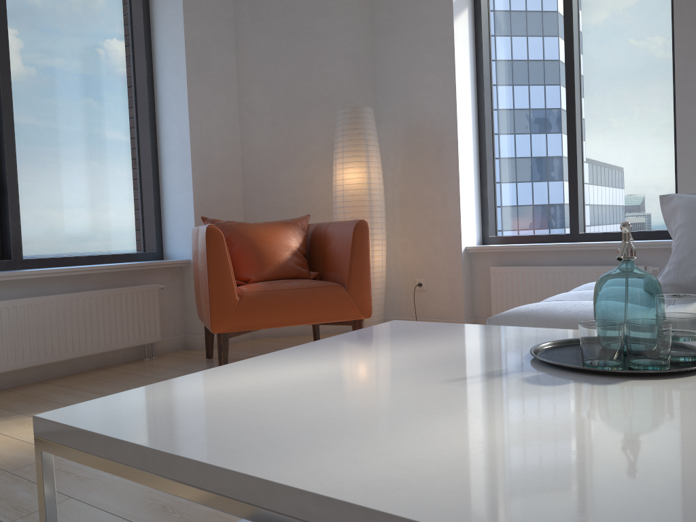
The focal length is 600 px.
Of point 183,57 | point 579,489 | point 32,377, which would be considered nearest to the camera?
point 579,489

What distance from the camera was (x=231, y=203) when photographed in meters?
4.21

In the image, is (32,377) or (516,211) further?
(516,211)

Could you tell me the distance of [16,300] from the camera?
10.1 feet

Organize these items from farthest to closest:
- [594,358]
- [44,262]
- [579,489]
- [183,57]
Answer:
1. [183,57]
2. [44,262]
3. [594,358]
4. [579,489]

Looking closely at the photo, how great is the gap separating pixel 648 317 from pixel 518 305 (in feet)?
9.23

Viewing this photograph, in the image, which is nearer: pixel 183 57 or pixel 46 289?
pixel 46 289

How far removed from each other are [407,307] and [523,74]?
1840 millimetres

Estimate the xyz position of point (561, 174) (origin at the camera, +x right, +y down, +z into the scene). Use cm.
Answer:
(146, -59, 413)

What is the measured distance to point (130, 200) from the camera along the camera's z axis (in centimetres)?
409

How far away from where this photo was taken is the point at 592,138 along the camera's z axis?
4.00 metres

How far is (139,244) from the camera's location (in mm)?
4141

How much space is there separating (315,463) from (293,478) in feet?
0.15

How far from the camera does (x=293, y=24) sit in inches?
170

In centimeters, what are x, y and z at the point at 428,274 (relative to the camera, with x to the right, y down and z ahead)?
(57, 10, 425)

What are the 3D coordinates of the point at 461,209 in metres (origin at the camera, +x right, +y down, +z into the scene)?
(0.77, -0.35, 4.09)

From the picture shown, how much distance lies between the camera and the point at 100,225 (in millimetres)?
3904

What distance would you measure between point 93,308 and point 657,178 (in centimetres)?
349

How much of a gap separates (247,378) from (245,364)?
0.13 m

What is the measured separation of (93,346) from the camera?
3.40m

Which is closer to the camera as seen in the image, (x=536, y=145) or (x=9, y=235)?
(x=9, y=235)

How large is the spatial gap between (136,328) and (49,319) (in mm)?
540

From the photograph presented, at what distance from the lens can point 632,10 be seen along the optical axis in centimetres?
381
